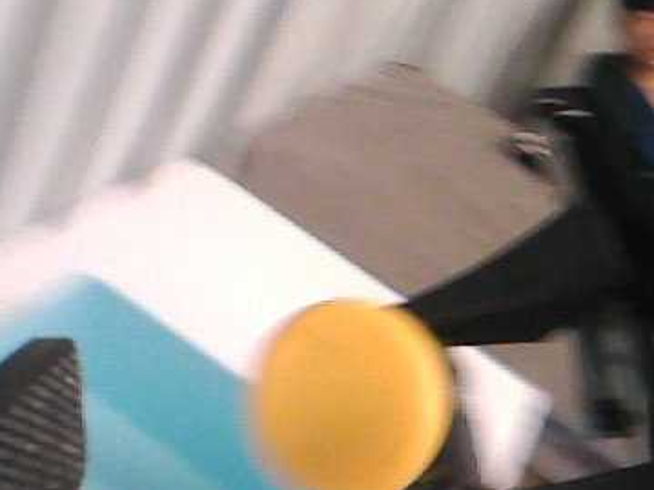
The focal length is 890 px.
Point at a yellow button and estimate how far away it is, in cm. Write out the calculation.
Pixel: (350, 396)
Opposite edges: (257, 372), (446, 435)
Size in the image = sqrt((446 - 257)^2 + (435 - 372)^2) = 199 px
True size: about 3.5 cm
Distance from the camera = focal length * true size / size in the image = 890 * 3.5 / 199 = 15.7 cm
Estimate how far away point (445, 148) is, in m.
1.50
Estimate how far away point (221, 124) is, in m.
1.12
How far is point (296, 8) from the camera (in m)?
1.11
